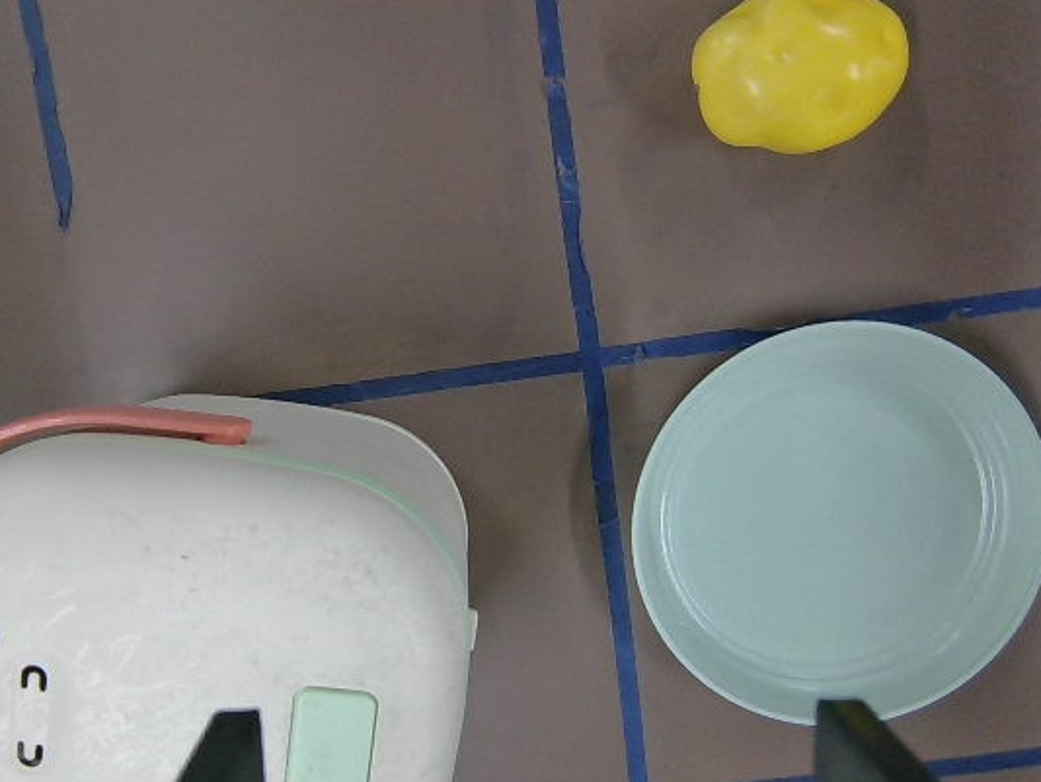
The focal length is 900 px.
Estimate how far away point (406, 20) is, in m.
0.427
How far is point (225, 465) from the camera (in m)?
0.293
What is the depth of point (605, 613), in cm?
46.7
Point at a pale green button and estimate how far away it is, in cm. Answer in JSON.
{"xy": [334, 718], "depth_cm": 28.1}
